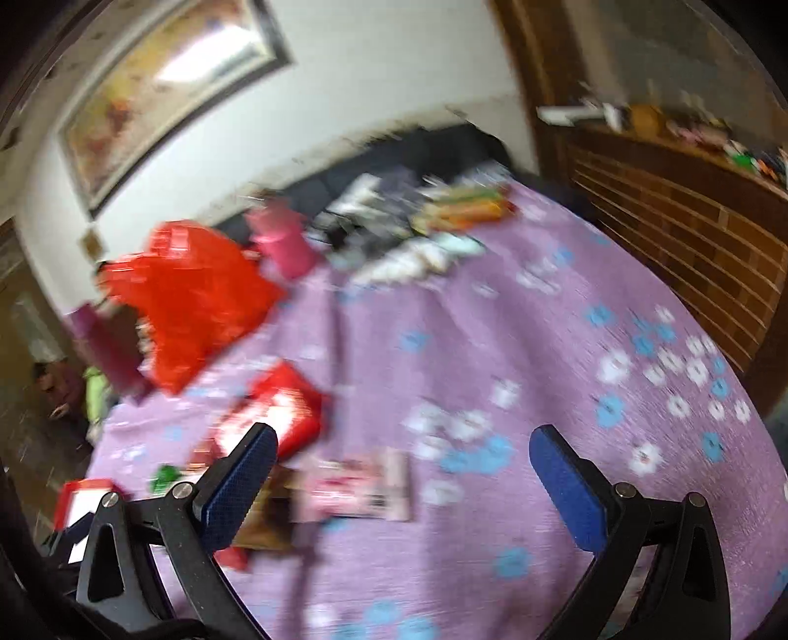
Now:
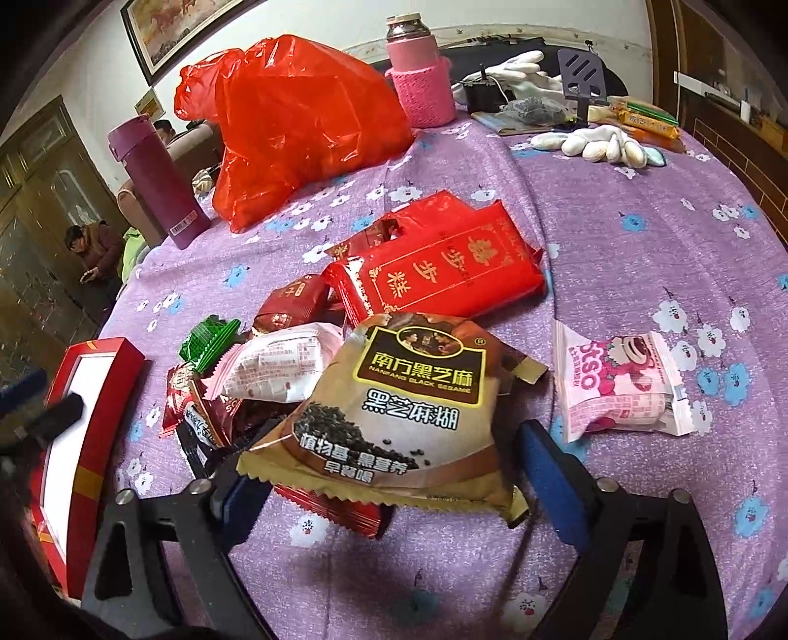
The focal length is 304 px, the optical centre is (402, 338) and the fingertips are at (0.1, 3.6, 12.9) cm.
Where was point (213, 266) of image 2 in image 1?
[160, 426]
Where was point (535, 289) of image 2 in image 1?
[316, 429]
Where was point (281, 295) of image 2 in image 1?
[199, 450]
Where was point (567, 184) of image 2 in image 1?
[371, 321]
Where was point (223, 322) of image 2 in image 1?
[172, 467]
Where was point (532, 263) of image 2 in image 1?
[310, 415]
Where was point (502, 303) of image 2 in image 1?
[298, 442]
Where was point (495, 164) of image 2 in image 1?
[322, 320]
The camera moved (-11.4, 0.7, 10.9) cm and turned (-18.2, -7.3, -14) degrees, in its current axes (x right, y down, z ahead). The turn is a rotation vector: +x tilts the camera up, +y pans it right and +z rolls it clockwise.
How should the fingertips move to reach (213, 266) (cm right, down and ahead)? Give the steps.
Same point in image 1: (160, 426)
Lens distortion: too large to triangulate
Depth ≈ 25.2 cm
Right of the camera ≈ -18.8 cm
Down from the camera ≈ -7.2 cm
From the fingertips = (right, down, depth) − fingertips = (-18.8, -7.2, 25.2) − (0.1, 3.6, 12.9) = (-18.9, -10.8, 12.3) cm
Between the fingers? no
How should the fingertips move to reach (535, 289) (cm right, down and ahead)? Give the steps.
Same point in image 1: (316, 429)
Lens distortion: too large to triangulate
Depth ≈ 14.3 cm
Right of the camera ≈ 6.8 cm
Down from the camera ≈ -2.5 cm
From the fingertips = (right, down, depth) − fingertips = (6.8, -2.5, 14.3) − (0.1, 3.6, 12.9) = (6.7, -6.1, 1.4) cm
Between the fingers? no
